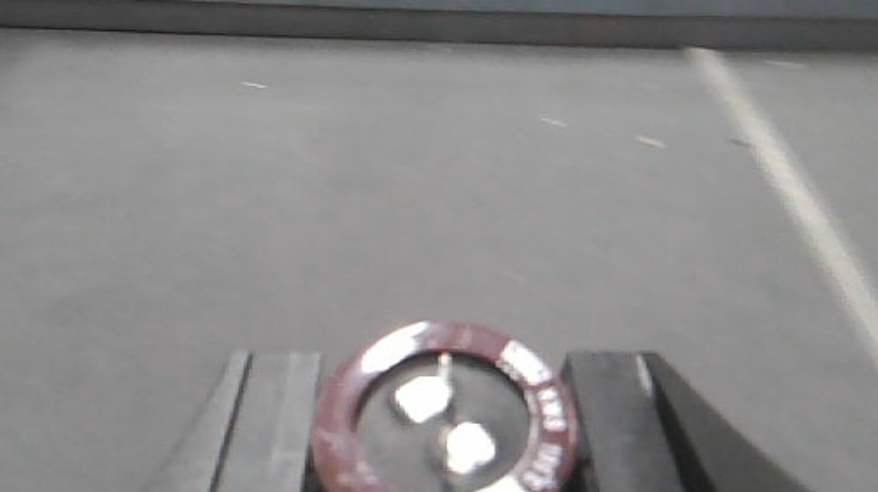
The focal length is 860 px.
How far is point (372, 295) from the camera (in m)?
0.638
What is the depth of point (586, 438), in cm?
9.6
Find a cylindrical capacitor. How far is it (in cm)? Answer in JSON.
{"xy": [446, 428], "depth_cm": 10.0}
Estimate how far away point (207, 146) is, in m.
0.793
